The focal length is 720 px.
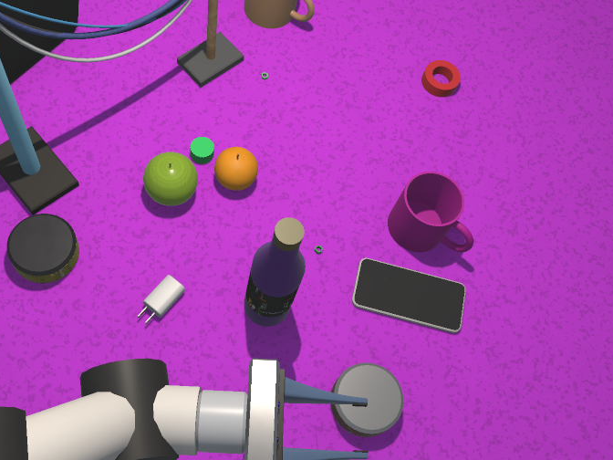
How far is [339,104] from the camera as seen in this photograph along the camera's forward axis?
1.077 m

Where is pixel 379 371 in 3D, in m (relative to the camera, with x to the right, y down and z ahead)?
(0.089, 0.172, 0.880)

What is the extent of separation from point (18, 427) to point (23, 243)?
38.5 cm

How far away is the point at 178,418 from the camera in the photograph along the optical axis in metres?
0.681

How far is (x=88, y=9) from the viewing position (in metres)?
1.083

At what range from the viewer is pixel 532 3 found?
121.9cm

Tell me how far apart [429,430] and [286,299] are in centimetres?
24.8

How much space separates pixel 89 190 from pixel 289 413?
0.398 meters

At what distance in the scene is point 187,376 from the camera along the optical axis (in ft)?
2.873

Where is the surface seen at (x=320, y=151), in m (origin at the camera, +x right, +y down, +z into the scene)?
(0.020, -0.113, 1.038)

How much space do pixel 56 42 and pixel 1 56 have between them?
0.410 ft

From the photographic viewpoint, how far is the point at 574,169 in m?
1.090

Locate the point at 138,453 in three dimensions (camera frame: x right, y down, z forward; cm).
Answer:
(-15.6, 20.7, 65.7)

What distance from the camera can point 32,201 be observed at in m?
0.924

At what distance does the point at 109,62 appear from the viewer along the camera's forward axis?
3.440 ft

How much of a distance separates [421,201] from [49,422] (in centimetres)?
60.5

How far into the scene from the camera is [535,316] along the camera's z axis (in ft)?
3.216
